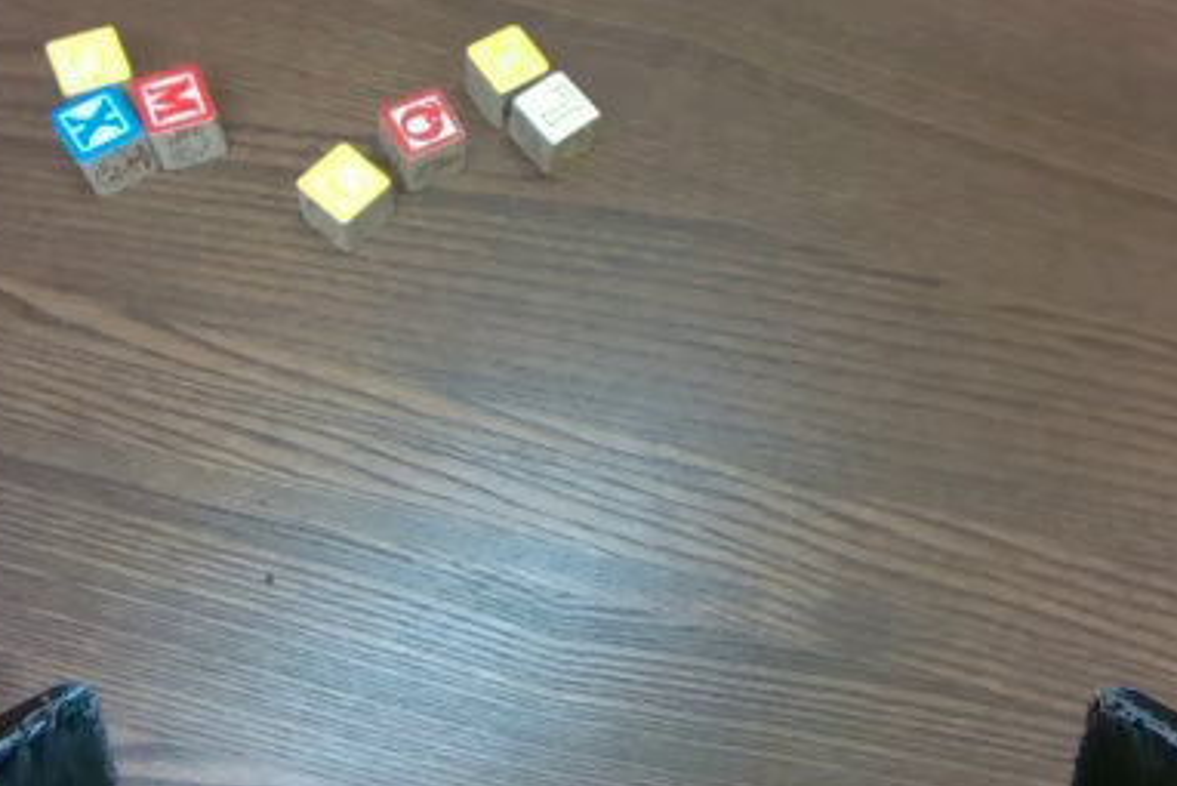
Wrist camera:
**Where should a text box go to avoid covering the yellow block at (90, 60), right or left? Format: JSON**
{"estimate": "right"}

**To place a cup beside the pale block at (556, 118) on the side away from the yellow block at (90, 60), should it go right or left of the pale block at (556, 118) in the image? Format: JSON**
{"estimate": "right"}

